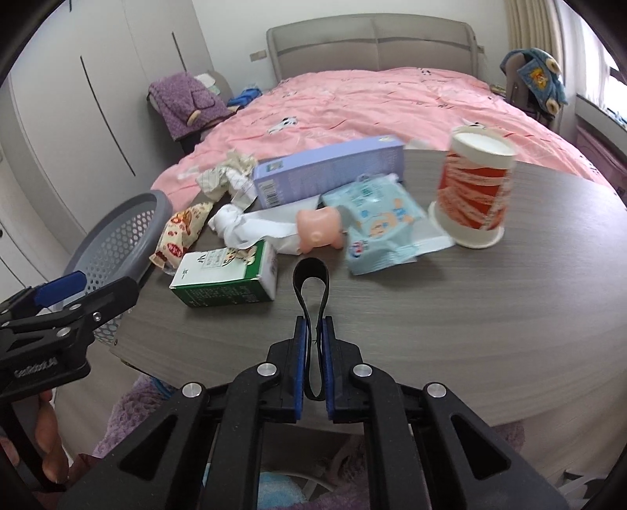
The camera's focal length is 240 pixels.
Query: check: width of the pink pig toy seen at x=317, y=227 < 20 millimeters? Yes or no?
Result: no
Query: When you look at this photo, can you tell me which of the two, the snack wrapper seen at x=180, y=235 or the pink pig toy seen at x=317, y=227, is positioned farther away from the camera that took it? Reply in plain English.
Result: Of the snack wrapper seen at x=180, y=235 and the pink pig toy seen at x=317, y=227, the one farther from the camera is the snack wrapper.
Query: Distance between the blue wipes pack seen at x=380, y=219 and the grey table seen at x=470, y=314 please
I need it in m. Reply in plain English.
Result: The blue wipes pack seen at x=380, y=219 and the grey table seen at x=470, y=314 are 0.094 meters apart.
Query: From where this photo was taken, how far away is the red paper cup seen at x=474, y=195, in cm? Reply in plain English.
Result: The red paper cup seen at x=474, y=195 appears at a camera distance of 13.7 centimeters.
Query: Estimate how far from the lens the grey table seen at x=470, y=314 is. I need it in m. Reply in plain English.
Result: In this image, the depth of the grey table seen at x=470, y=314 is roughly 0.133 meters.
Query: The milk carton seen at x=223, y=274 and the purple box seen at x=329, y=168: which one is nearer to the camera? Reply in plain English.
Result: In this photo, of the milk carton seen at x=223, y=274 and the purple box seen at x=329, y=168, the one closer to the camera is the milk carton.
